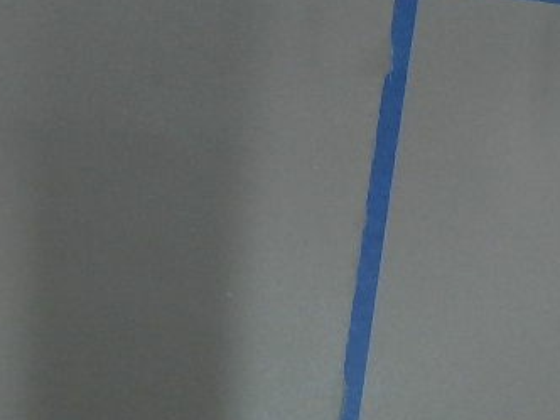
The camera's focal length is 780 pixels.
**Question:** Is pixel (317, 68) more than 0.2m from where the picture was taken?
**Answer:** yes

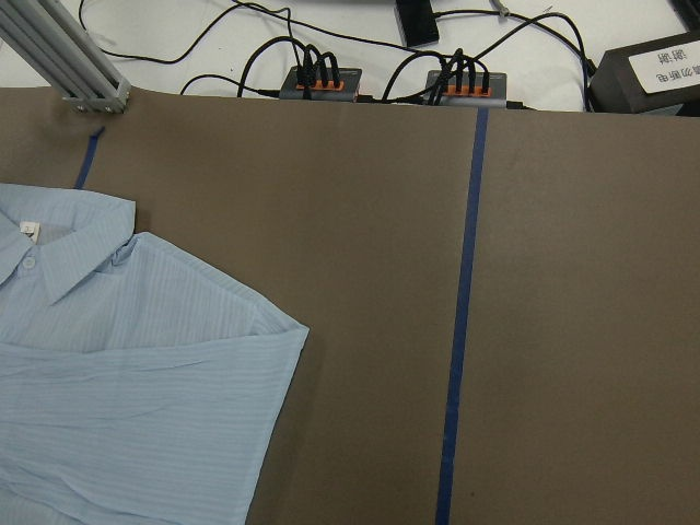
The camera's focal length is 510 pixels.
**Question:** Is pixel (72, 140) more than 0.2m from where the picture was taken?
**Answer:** yes

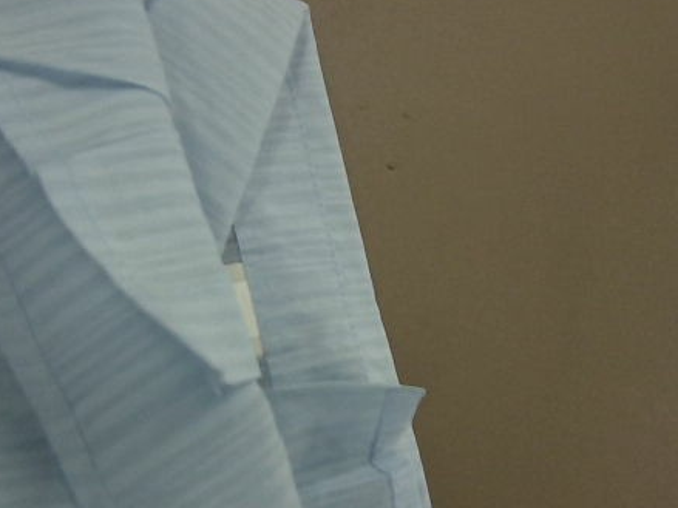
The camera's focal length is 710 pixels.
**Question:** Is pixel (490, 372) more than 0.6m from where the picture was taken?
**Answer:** no

